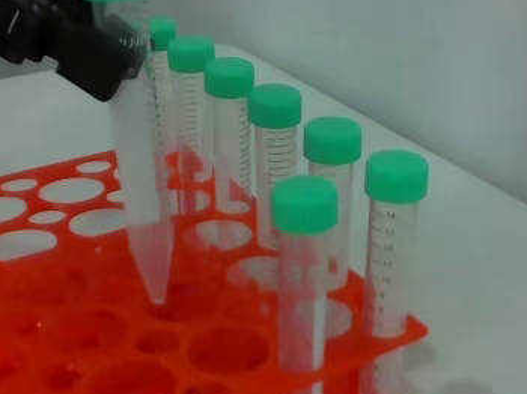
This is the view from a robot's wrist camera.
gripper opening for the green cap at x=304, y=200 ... 0.020 metres
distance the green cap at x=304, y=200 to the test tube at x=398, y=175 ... 0.037 metres
